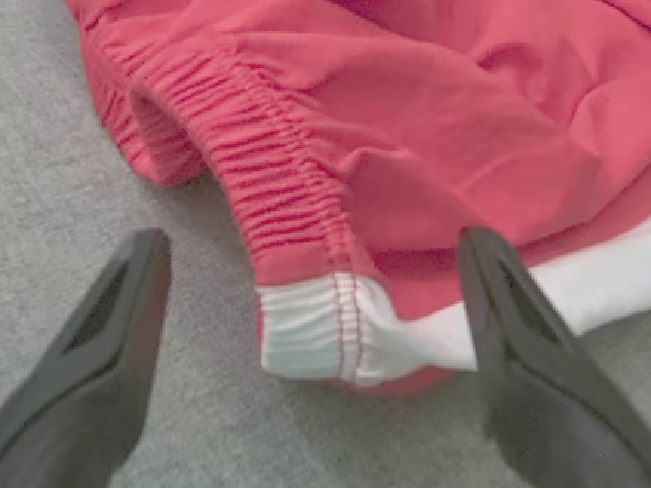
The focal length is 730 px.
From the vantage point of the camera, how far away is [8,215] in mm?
163

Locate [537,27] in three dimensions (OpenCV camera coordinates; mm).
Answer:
(62, -63, 209)

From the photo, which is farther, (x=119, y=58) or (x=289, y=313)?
(x=119, y=58)

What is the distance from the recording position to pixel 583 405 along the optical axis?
0.076 meters

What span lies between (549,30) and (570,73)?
15mm

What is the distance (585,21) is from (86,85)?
0.541 ft

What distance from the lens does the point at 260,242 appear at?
0.119 meters

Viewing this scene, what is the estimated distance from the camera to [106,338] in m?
0.084

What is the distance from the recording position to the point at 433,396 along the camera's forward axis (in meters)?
0.150

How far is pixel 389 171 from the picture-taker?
134 millimetres

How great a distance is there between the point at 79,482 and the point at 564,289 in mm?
111

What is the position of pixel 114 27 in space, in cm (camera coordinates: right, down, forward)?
(-5.3, -5.5, 17.9)

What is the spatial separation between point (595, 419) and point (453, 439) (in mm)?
74

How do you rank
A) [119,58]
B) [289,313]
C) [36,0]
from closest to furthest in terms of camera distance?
[289,313] < [119,58] < [36,0]

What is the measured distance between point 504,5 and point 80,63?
0.425ft

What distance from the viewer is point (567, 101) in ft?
0.668

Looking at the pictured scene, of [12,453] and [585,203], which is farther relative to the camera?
[585,203]

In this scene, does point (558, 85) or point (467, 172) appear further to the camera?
point (558, 85)

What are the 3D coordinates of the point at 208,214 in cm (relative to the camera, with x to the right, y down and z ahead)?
(-2.8, -0.7, 17.2)

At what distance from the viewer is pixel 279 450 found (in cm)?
13.8

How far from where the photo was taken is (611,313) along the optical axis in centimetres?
15.9

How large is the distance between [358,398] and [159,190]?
0.070 metres

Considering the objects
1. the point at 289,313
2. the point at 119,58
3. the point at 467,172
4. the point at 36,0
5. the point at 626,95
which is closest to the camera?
the point at 289,313
